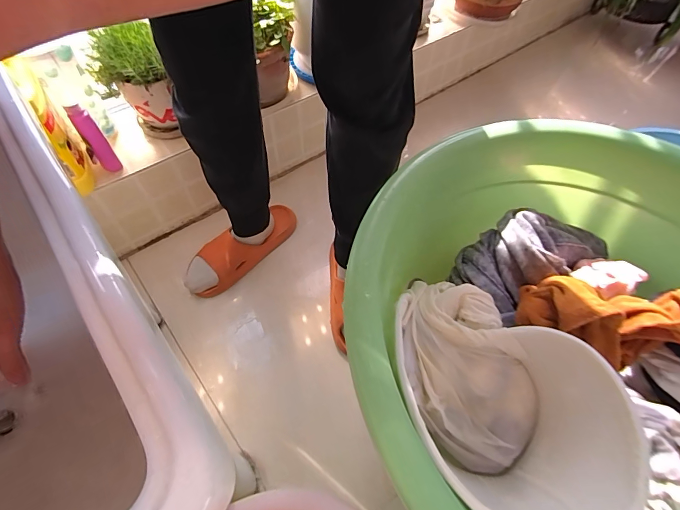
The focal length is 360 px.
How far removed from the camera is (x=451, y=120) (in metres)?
1.286

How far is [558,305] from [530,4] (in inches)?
51.90

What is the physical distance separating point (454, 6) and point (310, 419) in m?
1.176

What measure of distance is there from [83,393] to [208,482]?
318 mm

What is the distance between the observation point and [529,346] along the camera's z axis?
0.293 m

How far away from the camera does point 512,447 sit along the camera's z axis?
0.304 m

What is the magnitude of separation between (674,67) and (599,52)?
326 millimetres

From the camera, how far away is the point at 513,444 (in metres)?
0.304

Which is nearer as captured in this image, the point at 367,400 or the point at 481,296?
the point at 367,400

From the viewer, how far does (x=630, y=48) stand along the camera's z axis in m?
1.679

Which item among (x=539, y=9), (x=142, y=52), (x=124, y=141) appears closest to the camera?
(x=142, y=52)

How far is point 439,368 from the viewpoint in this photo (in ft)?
1.055

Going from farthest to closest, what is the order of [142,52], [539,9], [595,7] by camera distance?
[595,7]
[539,9]
[142,52]

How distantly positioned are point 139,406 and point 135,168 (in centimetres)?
63.0

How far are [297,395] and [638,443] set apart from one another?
520mm

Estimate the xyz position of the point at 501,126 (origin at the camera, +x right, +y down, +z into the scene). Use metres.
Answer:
(0.174, -0.138, 0.389)

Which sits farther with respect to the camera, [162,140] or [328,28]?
[162,140]

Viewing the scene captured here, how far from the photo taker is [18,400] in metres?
0.384

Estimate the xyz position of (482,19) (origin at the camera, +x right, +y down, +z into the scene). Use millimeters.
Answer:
(417, -688, 1053)

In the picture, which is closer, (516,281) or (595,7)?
(516,281)

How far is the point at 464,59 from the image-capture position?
110.0 centimetres

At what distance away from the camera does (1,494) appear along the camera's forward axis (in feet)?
1.112

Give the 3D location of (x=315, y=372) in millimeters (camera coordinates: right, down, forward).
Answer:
(-46, 221, 675)
